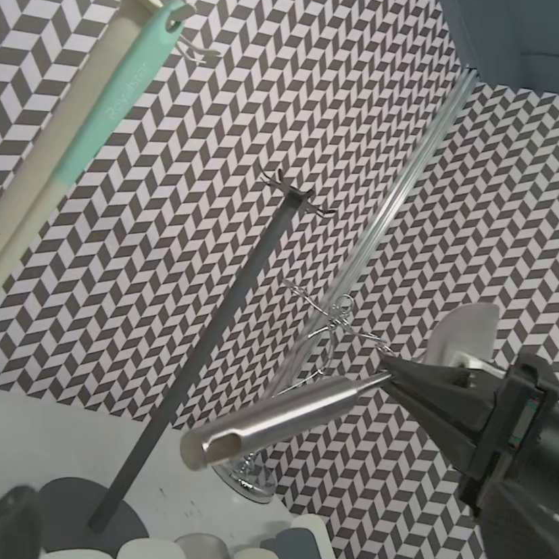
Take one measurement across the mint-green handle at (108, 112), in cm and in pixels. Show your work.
Physical size: about 11.6 cm
Edge pixels: (63, 181), (181, 2)
Size in pixels = sqrt((181 - 63)^2 + (181 - 2)^2) = 214 px
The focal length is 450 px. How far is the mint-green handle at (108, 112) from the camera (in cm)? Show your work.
Depth = focal length * physical size / size in pixels = 450 * 11.6 / 214 = 24.4 cm
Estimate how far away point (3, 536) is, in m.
0.081
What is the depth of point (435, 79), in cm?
99.3
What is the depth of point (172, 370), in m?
0.812
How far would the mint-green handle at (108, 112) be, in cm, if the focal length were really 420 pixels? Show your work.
Depth = focal length * physical size / size in pixels = 420 * 11.6 / 214 = 22.8 cm
